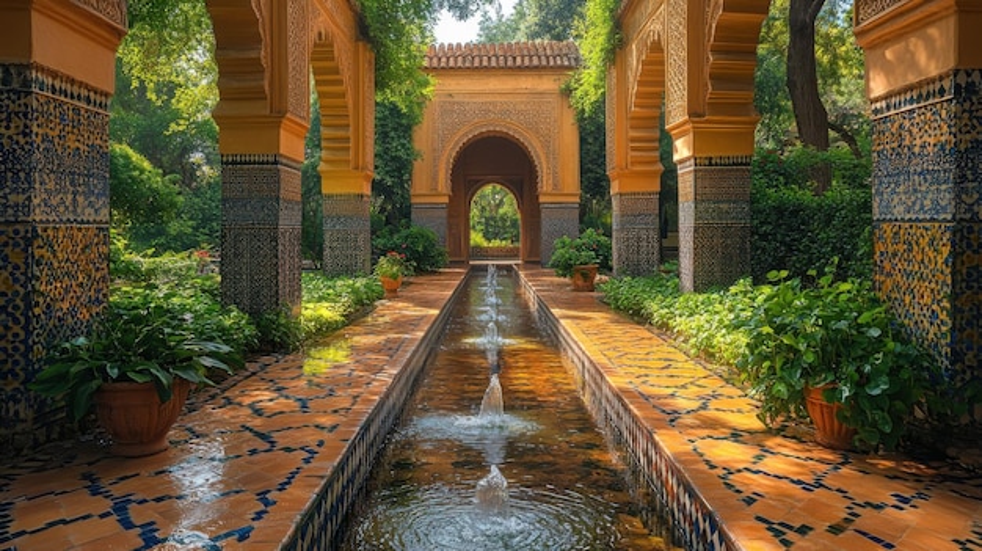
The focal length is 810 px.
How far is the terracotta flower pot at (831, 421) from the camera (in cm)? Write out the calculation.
Edge pixels: (808, 387), (843, 450)
Actual size ≈ 37.4 cm
Size in the image = √((843 − 808)² + (450 − 387)²) = 72 px
Depth = focal length × actual size ÷ size in the image = 810 × 37.4 ÷ 72 = 420.8 cm
